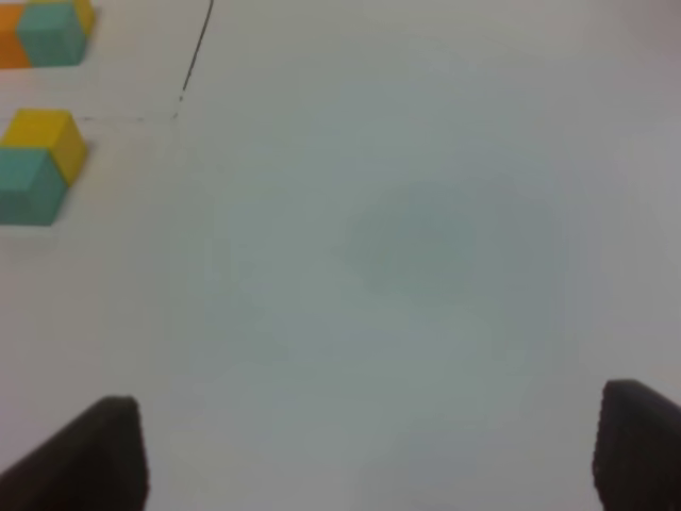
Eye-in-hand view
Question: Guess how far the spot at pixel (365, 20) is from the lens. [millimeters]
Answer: Around 591 millimeters.

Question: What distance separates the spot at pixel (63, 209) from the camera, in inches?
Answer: Looks like 17.6 inches.

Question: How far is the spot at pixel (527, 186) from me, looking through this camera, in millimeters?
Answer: 462 millimeters.

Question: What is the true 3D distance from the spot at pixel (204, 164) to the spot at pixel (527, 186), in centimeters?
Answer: About 23.3 centimeters.

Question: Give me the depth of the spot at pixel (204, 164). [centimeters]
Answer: Maybe 47.5 centimeters.

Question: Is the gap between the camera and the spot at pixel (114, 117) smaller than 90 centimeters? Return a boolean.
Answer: true

